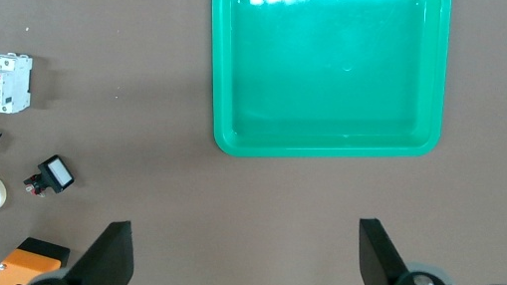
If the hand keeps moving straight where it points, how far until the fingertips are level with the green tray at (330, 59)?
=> 41.4 cm along the approach axis.
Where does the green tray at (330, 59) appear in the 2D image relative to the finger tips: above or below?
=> In the 2D image, the green tray at (330, 59) is above the finger tips.
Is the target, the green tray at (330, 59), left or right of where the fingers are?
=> It's right for the green tray at (330, 59).
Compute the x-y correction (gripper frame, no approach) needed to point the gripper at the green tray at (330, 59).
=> Shift 10.1 cm right and 5.2 cm up.
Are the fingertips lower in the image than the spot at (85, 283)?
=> No.
